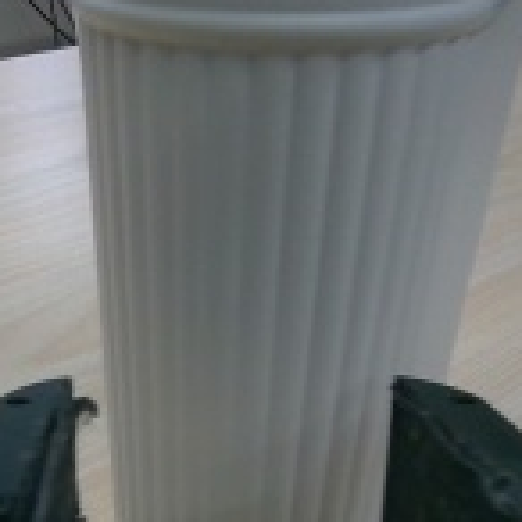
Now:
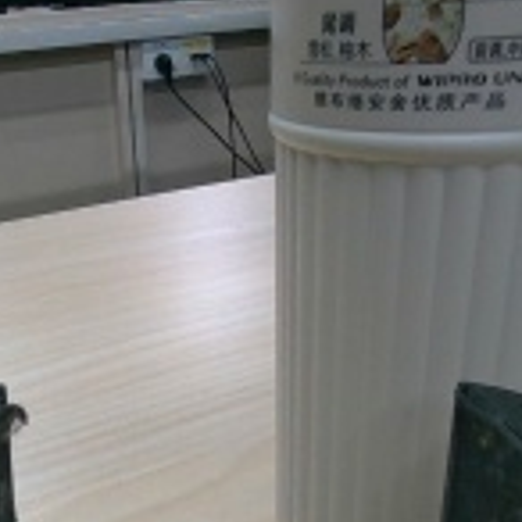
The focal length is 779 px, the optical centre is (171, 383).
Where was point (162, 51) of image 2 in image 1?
out of view
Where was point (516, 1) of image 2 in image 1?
out of view
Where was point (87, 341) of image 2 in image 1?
out of view
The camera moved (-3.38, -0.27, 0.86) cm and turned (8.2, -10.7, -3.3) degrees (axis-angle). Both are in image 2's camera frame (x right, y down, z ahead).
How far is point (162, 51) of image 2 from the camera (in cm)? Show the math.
Same point in image 1: out of view, so can't triangulate
Depth by eye ≈ 167.0 cm
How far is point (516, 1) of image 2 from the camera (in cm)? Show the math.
Same point in image 1: out of view, so can't triangulate
Depth by eye ≈ 8.9 cm
